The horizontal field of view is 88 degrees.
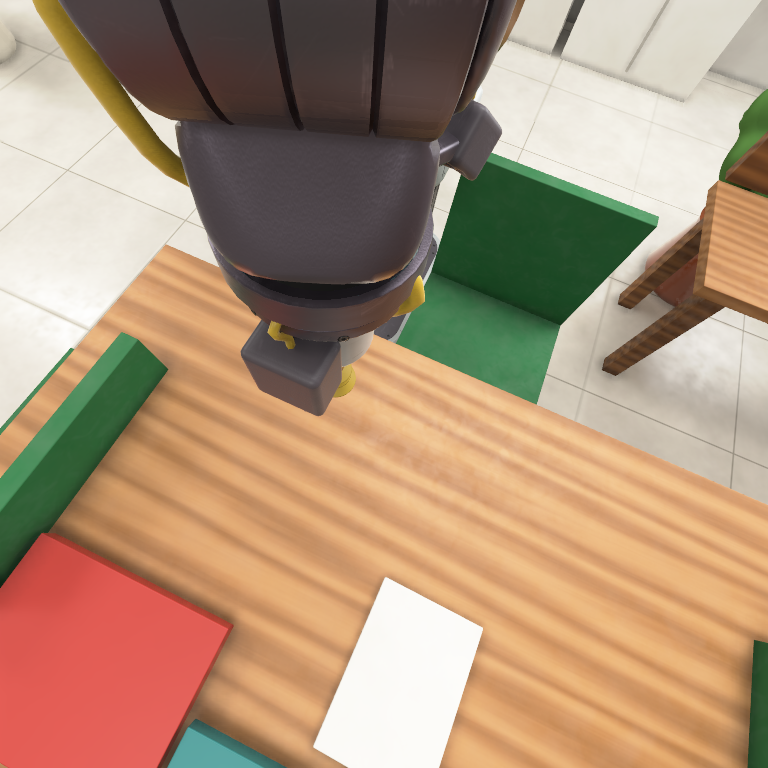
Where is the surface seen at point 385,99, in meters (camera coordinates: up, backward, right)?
(0.045, -0.062, 0.000)

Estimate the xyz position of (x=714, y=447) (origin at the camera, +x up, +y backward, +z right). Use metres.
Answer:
(-0.243, -1.515, 1.264)

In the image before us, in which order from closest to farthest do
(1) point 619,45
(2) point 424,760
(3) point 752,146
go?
(2) point 424,760
(3) point 752,146
(1) point 619,45

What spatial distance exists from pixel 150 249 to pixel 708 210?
2010 millimetres

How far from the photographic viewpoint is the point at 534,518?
2.138ft

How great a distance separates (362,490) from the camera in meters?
0.645

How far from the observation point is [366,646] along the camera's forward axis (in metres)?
0.558

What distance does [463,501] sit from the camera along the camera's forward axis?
2.140ft

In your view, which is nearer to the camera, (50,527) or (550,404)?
(50,527)

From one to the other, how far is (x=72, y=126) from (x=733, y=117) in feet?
11.637

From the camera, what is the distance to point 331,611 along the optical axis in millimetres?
577

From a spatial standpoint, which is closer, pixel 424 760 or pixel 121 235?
pixel 424 760

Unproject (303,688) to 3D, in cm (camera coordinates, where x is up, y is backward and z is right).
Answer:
(-41.5, -54.0, -11.0)

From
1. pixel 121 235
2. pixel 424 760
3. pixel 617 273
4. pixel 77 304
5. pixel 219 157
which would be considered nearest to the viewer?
pixel 219 157

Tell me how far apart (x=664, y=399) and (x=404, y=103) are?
1.880 metres

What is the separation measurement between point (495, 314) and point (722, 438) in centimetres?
115.1

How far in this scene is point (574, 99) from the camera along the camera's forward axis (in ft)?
7.385

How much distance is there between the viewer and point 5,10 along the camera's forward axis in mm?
2123

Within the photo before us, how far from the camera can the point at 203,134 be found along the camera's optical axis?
0.082 m

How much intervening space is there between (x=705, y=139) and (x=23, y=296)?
3.409 metres

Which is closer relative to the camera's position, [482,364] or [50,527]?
[50,527]

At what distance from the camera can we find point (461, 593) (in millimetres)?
601

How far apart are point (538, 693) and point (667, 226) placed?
217.1 cm
